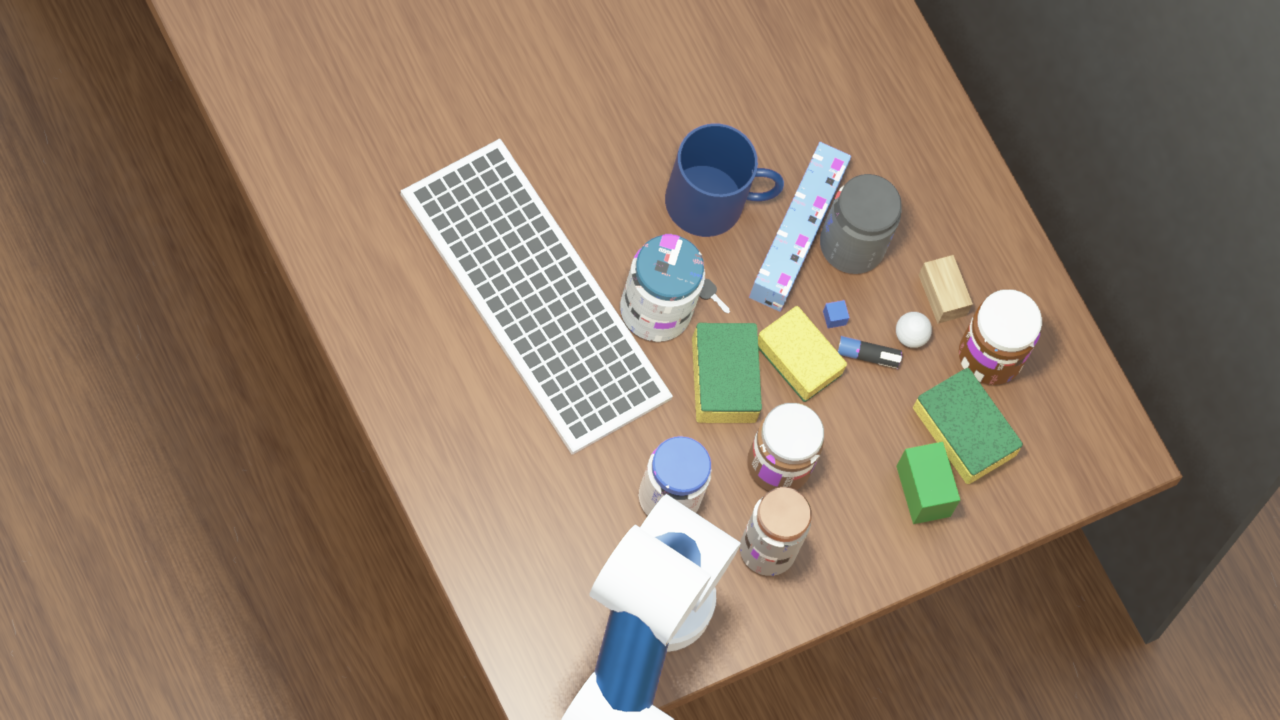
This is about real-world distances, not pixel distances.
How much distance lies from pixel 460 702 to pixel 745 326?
0.888m

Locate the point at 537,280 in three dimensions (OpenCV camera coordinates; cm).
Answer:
(-11.3, -8.8, 431.1)

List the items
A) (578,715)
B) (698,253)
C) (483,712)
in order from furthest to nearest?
(483,712)
(698,253)
(578,715)

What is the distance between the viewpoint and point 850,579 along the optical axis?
4.242m

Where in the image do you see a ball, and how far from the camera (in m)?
(913, 329), 4.323 m

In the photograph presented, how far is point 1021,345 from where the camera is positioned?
425.4 centimetres

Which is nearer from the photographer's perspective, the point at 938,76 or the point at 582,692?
the point at 582,692

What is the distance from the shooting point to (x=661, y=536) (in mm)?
4004

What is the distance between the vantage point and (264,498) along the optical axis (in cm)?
503.5

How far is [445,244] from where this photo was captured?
431.7 cm

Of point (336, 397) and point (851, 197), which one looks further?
point (336, 397)

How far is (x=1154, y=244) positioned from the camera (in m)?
4.603

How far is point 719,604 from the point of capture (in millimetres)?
4212

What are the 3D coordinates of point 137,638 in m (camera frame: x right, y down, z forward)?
(-0.636, 0.353, 4.943)

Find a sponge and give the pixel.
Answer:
[726, 373]

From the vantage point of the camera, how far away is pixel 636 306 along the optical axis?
4.257 metres

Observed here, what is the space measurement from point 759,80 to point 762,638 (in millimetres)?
669

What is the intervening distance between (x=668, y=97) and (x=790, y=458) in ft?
1.628

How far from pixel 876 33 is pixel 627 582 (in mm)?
890
